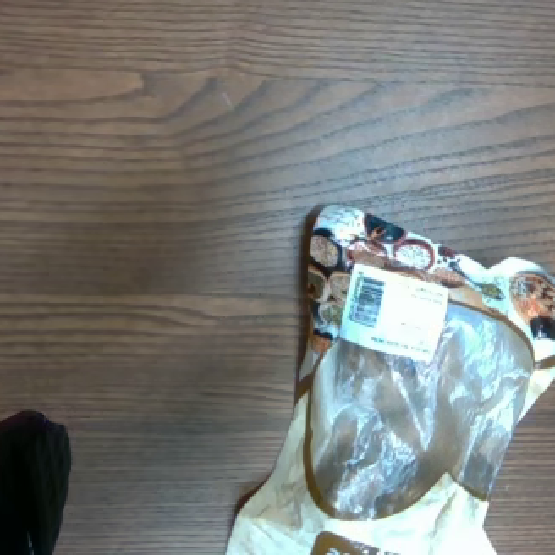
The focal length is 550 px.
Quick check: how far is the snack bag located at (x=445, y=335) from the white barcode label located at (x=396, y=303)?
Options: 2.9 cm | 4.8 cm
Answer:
2.9 cm
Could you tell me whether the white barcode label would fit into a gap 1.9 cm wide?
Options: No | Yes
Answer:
No
